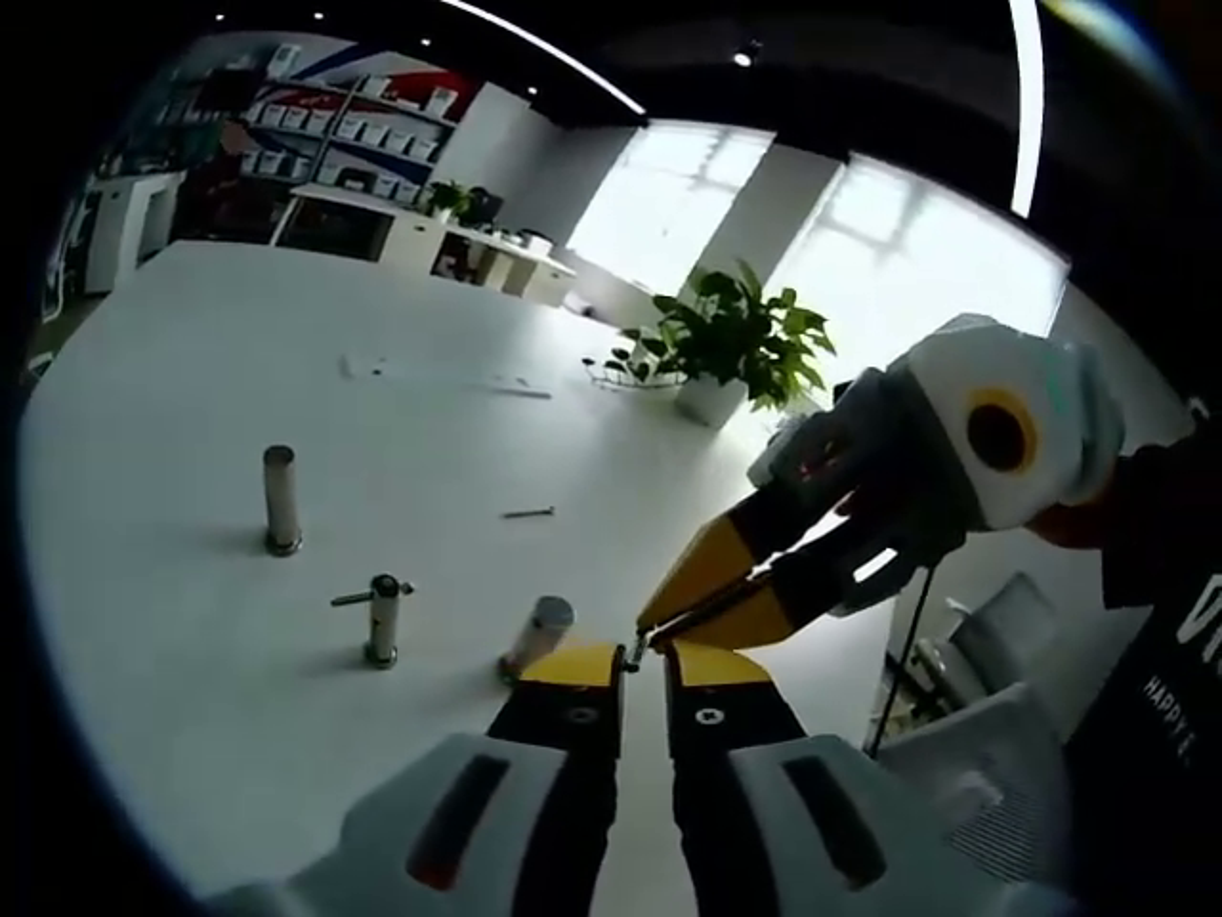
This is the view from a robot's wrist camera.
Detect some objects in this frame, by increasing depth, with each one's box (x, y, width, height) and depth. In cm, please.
1. metal cylinder: [365, 575, 36, 94], 15.5 cm
2. metal cylinder: [498, 596, 77, 88], 17.5 cm
3. green potted plant: [603, 260, 231, 168], 78.9 cm
4. green potted plant: [430, 181, 42, 41], 245.3 cm

